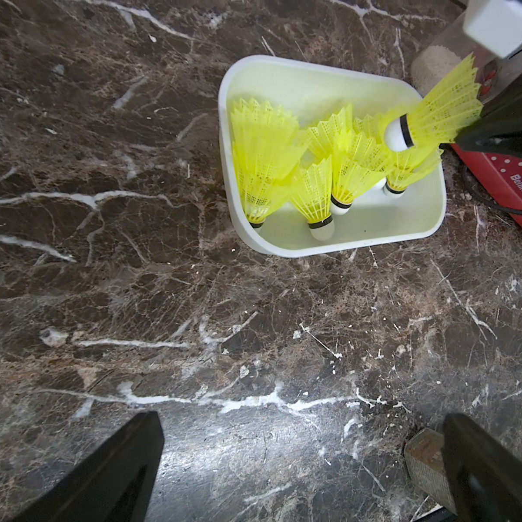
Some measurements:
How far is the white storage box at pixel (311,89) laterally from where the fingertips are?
Probably 1.1 cm to the right.

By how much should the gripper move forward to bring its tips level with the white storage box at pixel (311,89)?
26.8 cm from the fingertips.

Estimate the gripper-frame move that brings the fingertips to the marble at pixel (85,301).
In the end effector's own frame, reaching the marble at pixel (85,301) takes a move of 17.0 cm to the left, 4.3 cm down and 13.0 cm forward.

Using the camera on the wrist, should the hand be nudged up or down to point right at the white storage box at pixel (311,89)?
Move up in the image.

